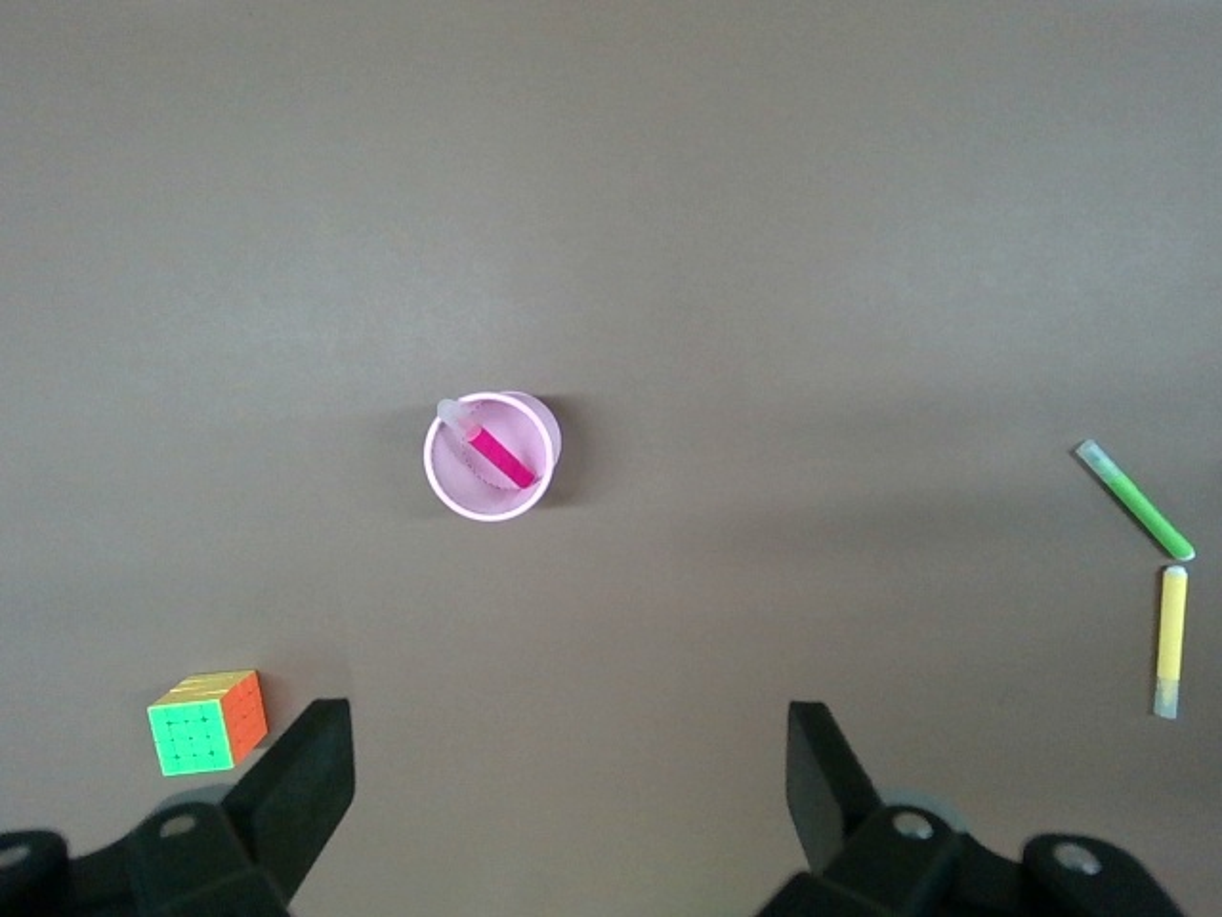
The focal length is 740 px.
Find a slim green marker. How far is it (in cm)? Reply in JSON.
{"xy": [1093, 453], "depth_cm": 59.8}
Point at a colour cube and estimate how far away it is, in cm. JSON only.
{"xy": [210, 721], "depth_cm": 58.7}
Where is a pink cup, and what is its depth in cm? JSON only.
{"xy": [464, 478], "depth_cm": 57.6}
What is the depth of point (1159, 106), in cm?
56.3
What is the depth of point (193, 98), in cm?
57.2
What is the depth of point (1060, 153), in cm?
56.9
